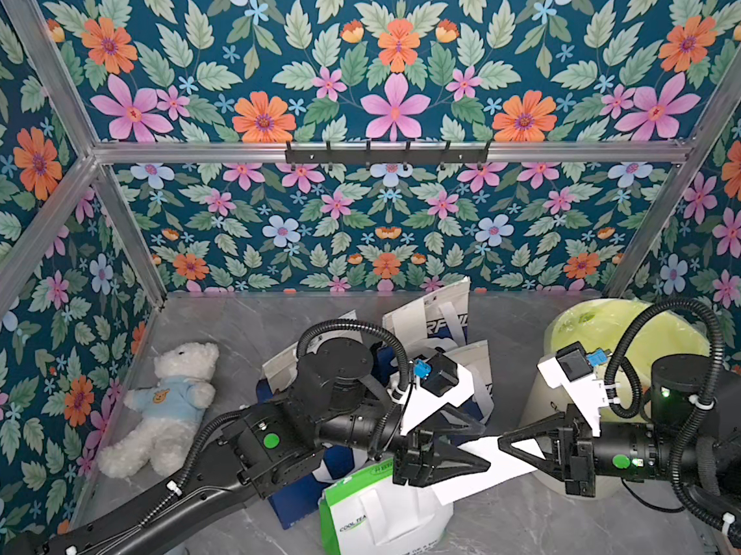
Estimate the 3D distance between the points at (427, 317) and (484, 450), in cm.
38.0
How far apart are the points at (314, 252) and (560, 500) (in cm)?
76.3
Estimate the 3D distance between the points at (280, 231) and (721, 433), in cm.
92.9
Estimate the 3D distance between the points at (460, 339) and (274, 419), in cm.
56.0
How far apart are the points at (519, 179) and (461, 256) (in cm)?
23.0
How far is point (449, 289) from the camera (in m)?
0.891
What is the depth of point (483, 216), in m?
1.094
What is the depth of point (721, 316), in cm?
90.7
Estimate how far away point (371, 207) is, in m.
1.075
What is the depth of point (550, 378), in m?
0.495
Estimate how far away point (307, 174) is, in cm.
100.9
